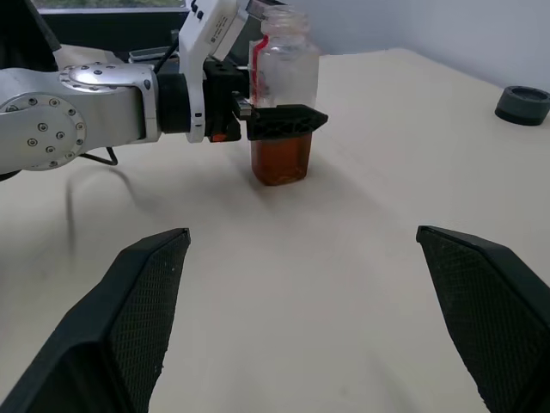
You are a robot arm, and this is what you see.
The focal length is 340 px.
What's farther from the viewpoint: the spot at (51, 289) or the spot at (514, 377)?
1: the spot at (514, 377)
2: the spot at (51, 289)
2
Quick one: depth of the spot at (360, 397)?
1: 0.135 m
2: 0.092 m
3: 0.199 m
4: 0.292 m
3
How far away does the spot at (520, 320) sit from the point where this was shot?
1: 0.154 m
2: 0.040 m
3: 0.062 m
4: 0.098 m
3
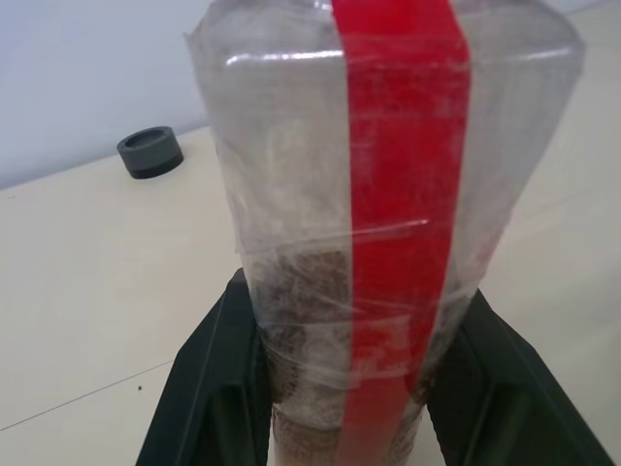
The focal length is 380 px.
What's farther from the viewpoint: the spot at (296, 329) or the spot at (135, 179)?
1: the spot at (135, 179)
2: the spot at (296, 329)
1
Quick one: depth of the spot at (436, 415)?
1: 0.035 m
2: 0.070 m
2
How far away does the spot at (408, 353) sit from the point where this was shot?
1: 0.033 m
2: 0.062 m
2
